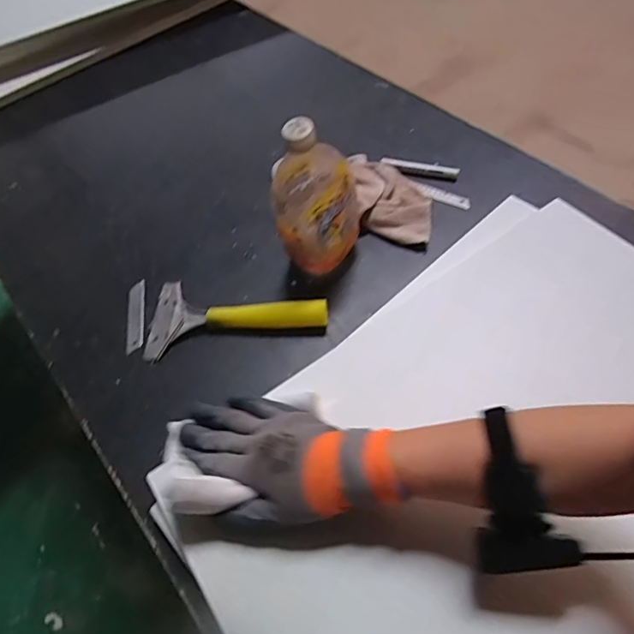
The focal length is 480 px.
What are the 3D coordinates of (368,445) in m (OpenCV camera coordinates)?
(0.040, 0.099, 0.370)

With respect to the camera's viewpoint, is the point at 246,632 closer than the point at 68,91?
Yes

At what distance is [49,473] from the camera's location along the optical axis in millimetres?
1354

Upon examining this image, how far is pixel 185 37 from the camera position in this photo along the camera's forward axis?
3.060ft

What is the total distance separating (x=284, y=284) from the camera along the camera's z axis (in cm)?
60.1

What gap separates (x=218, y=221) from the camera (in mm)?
669

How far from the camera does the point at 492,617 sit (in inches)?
14.20

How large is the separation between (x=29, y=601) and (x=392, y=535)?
1.181 meters

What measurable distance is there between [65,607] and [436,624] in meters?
1.116

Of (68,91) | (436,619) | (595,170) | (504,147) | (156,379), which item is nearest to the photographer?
(436,619)

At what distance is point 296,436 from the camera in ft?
1.333

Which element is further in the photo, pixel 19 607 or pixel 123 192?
pixel 19 607

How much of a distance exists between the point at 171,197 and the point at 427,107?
16.66 inches

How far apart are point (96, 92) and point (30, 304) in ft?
1.730

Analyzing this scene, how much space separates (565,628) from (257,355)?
36.6 cm

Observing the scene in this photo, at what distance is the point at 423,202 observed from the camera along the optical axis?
2.066 ft

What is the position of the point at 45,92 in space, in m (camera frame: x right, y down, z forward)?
(-0.522, -0.431, 0.920)

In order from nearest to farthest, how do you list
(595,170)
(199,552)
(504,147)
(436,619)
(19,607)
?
1. (436,619)
2. (199,552)
3. (504,147)
4. (19,607)
5. (595,170)

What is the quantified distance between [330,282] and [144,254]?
0.258 meters

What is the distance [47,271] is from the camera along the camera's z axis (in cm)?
66.8

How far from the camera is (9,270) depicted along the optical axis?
0.671m

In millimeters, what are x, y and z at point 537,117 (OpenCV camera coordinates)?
(834, -754, 1838)

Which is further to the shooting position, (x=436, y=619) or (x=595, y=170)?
(x=595, y=170)
